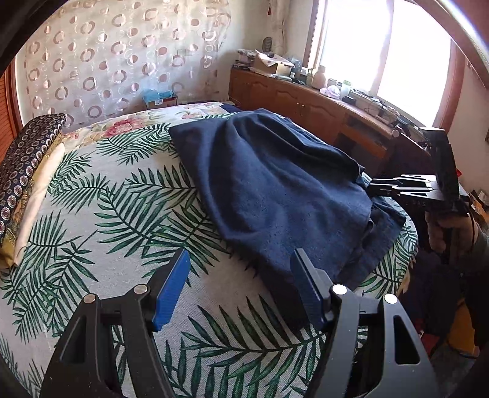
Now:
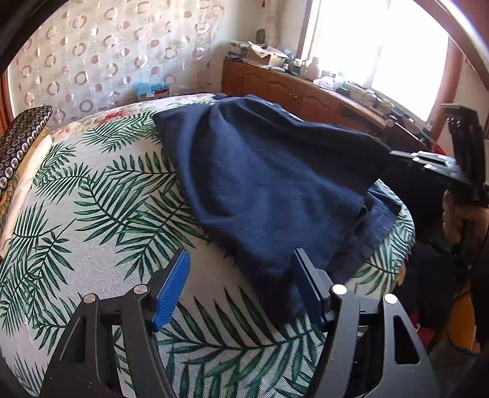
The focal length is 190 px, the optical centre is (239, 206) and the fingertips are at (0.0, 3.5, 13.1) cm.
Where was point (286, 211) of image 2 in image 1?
[302, 227]
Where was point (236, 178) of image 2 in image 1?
[255, 195]
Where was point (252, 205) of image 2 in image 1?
[272, 222]
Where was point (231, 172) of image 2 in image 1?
[250, 189]
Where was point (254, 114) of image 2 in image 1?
[268, 130]
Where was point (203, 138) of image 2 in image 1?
[221, 154]
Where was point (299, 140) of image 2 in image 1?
[312, 158]
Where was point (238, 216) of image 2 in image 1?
[258, 232]
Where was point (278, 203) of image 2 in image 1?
[294, 219]
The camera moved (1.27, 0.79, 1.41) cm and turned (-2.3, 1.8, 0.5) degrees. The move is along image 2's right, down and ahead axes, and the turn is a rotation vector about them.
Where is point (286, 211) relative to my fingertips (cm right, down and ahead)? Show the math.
In image 1: (302, 227)
Lens distortion: small
Corrected for the turn = (302, 227) rotated by (2.3, -1.8, -0.5) degrees = (295, 219)
Shift in x = 295 − 286 = 9 px, too small to triangulate
Depth by eye ≈ 15.6 cm
Right of the camera ≈ 4.0 cm
Down from the camera ≈ 0.5 cm
Offset = (right, down, depth) − fingertips = (4.0, 0.5, 15.6) − (0.0, 3.5, 13.1) = (4.0, -3.0, 2.5) cm
Would the fingertips close on that exact spot? no
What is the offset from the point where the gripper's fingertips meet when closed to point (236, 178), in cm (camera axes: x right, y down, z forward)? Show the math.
In image 1: (255, 195)
Lens distortion: small
Corrected for the turn = (255, 195) rotated by (2.3, -1.8, -0.5) degrees = (249, 187)
Shift in x = 249 − 236 = 13 px
Pixels from centre = 249 − 239 = 10 px
Depth = (focal length × move right − pixels from centre × move ahead) / shift = (190 × 1.27 − 10 × 1.41) / 13 = (241.3 − 14.1) / 13 = 227.2 / 13 = 17.5 cm
Right of the camera = (x − centre x) × depth / focal length = (236 − 239) × 17.5 / 190 = -0.3 cm
Down from the camera = (y − centre y) × depth / focal length = (178 − 206) × 17.5 / 190 = -2.6 cm
Offset = (right, down, depth) − fingertips = (-0.3, -2.6, 17.5) − (0.0, 3.5, 13.1) = (-0.3, -6.1, 4.4) cm
Would the fingertips close on that exact spot? no
